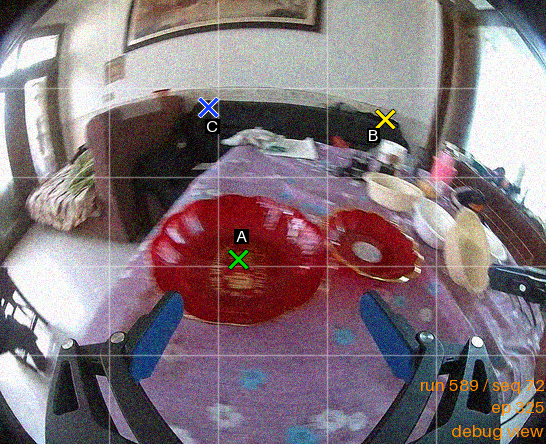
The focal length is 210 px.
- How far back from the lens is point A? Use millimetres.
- 256 millimeters
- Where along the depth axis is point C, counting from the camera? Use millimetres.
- 1431 millimeters
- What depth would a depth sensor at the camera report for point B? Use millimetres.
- 1476 millimeters
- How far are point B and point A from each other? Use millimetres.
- 1903 millimeters
